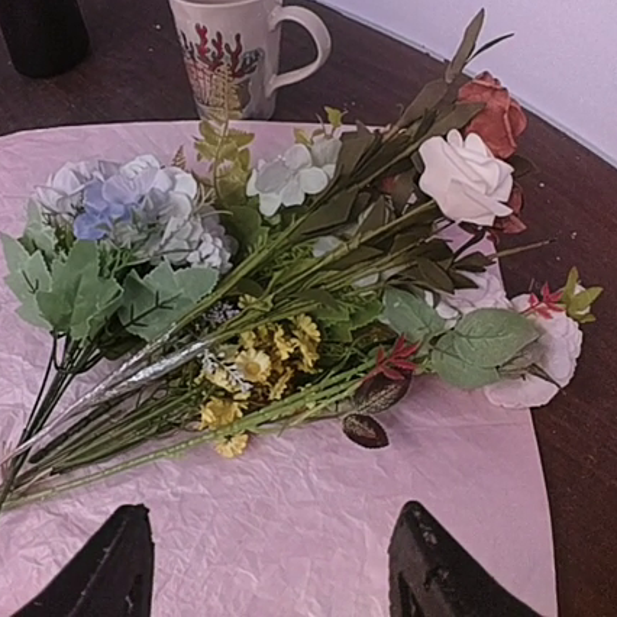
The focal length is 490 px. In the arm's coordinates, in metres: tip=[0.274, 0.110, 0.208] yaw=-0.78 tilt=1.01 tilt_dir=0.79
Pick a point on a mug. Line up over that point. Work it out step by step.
Mug: pixel (206, 9)
Spot straight below the gripper: (267, 549)
Error right in the image ≈ -0.041 m
Error up in the image ≈ 0.334 m
Image right, in the arm's axes = (cos(yaw), sin(yaw)) = (cos(-0.78), sin(-0.78)) = (0.711, -0.703)
Image up, in the arm's axes = (-sin(yaw), cos(yaw)) = (0.703, 0.711)
Move = error right * image right + error up * image up = -0.041 * (0.711, -0.703) + 0.334 * (0.703, 0.711) = (0.206, 0.266) m
New position = tip + move = (0.274, 0.110) + (0.206, 0.266) = (0.480, 0.376) m
Length of the move = sqrt(0.206^2 + 0.266^2) = 0.336 m
Already lined up (within 0.02 m)? 0.336 >= 0.02, so no
